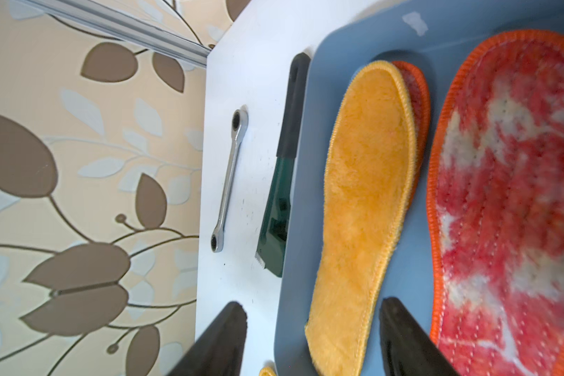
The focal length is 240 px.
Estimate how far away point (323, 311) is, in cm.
19.9
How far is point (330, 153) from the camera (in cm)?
19.8
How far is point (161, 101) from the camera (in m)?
0.515
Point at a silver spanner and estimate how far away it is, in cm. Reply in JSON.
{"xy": [240, 118], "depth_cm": 34.5}
